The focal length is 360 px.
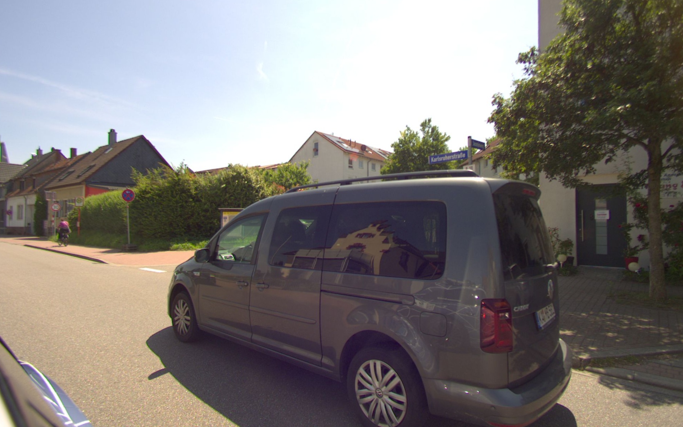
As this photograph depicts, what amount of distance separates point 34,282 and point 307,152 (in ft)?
149

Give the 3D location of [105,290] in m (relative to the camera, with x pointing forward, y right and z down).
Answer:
(7.66, -5.06, 1.61)

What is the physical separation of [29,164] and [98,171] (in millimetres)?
34231

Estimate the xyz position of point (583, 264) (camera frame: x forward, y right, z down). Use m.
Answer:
(2.88, 1.92, 0.39)

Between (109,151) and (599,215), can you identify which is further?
(109,151)

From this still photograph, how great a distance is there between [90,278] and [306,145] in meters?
45.2

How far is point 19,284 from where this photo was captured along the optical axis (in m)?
8.51

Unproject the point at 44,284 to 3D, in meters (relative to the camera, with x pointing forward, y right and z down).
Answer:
(8.67, -7.24, 1.67)

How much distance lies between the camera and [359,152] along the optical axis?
53.9 m

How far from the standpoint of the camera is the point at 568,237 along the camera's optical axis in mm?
1868

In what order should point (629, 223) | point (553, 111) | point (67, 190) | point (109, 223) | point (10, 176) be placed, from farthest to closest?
point (10, 176) > point (67, 190) > point (109, 223) > point (553, 111) > point (629, 223)

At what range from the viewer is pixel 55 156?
1927 inches

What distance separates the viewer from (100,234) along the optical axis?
72.5 ft

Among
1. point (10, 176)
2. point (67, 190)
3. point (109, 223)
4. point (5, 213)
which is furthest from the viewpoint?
point (10, 176)

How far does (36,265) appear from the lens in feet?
42.3

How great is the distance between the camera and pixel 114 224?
20624 millimetres

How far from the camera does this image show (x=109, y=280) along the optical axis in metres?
8.96

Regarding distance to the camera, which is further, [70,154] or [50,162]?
[50,162]

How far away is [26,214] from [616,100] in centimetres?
5262

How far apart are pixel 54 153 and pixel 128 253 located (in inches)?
1815

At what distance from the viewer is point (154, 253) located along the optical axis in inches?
639

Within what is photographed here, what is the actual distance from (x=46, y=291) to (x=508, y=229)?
9.31 metres

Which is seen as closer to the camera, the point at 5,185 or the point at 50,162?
the point at 5,185
